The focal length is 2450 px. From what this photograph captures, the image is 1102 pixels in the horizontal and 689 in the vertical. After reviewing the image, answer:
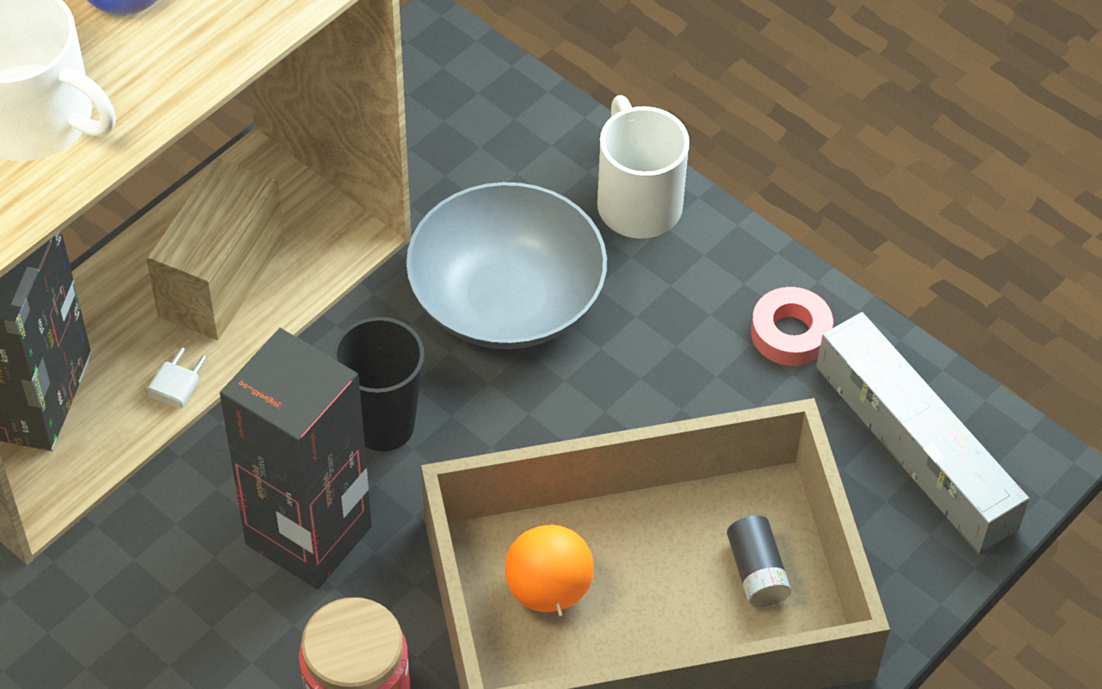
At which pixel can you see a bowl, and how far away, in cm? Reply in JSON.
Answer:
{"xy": [506, 264], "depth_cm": 199.8}

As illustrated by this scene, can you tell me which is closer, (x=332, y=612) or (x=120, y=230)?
(x=332, y=612)

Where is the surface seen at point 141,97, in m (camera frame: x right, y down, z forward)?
(-0.280, -0.169, 1.675)

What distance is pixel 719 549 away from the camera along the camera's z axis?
184.9 cm

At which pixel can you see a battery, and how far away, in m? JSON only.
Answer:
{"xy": [758, 561], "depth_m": 1.806}

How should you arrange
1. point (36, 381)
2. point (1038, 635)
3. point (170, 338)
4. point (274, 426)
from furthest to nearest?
point (1038, 635) → point (170, 338) → point (36, 381) → point (274, 426)

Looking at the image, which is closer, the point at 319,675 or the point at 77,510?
the point at 319,675

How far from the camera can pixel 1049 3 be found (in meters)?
3.115

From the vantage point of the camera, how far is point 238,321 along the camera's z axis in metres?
1.959

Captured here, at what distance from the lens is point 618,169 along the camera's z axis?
77.09 inches

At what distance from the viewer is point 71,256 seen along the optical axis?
286.3 centimetres

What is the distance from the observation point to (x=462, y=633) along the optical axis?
5.655ft

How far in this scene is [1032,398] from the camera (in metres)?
2.769

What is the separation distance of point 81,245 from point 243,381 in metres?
1.244

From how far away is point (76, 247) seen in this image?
113.02 inches

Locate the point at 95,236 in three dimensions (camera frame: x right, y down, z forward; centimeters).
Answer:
(-53.6, -12.7, 288.1)

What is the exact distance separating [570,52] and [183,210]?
1205 millimetres

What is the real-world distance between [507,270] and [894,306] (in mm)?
950

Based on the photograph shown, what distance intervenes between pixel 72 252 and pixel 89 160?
4.096ft
